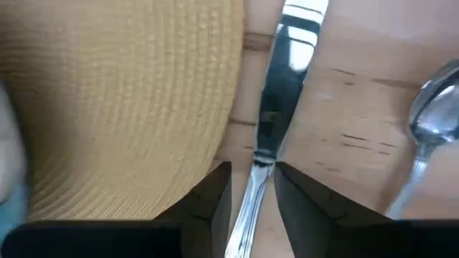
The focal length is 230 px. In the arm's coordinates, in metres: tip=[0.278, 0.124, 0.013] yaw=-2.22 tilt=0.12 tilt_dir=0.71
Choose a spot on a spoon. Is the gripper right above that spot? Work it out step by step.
Spoon: pixel (431, 125)
Where the gripper would land: (253, 154)
Error right in the image: about 0.084 m
Error up in the image: about 0.020 m
Image right, in the arm's axes = (cos(yaw), sin(yaw)) = (cos(-2.22), sin(-2.22)) = (-0.605, -0.797)
Image up, in the arm's axes = (-sin(yaw), cos(yaw)) = (0.797, -0.605)
Move = error right * image right + error up * image up = 0.084 * (-0.605, -0.797) + 0.020 * (0.797, -0.605) = (-0.035, -0.079) m
Target = tip + move = (0.278, 0.124) + (-0.035, -0.079) = (0.243, 0.045) m
Length of the move = sqrt((-0.035)^2 + (-0.079)^2) = 0.086 m
Lined up (within 0.02 m)? 0.086 >= 0.02, so no
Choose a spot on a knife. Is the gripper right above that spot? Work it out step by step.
Knife: pixel (276, 107)
Where the gripper would land: (253, 154)
Error right in the image: about 0.010 m
Error up in the image: about 0.026 m
Image right, in the arm's axes = (cos(yaw), sin(yaw)) = (cos(-2.22), sin(-2.22)) = (-0.605, -0.797)
Image up, in the arm's axes = (-sin(yaw), cos(yaw)) = (0.797, -0.605)
Move = error right * image right + error up * image up = 0.010 * (-0.605, -0.797) + 0.026 * (0.797, -0.605) = (0.015, -0.024) m
Target = tip + move = (0.278, 0.124) + (0.015, -0.024) = (0.293, 0.100) m
Length of the move = sqrt(0.015^2 + (-0.024)^2) = 0.028 m
Lined up (within 0.02 m)? 0.028 >= 0.02, so no
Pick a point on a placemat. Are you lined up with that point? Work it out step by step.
Placemat: pixel (122, 93)
Where the gripper would land: (253, 154)
Error right in the image: about -0.071 m
Error up in the image: about 0.032 m
Image right, in the arm's axes = (cos(yaw), sin(yaw)) = (cos(-2.22), sin(-2.22)) = (-0.605, -0.797)
Image up, in the arm's axes = (-sin(yaw), cos(yaw)) = (0.797, -0.605)
Move = error right * image right + error up * image up = -0.071 * (-0.605, -0.797) + 0.032 * (0.797, -0.605) = (0.068, 0.037) m
Target = tip + move = (0.278, 0.124) + (0.068, 0.037) = (0.346, 0.161) m
Length of the move = sqrt(0.068^2 + 0.037^2) = 0.077 m
Lined up (within 0.02 m)? 0.077 >= 0.02, so no
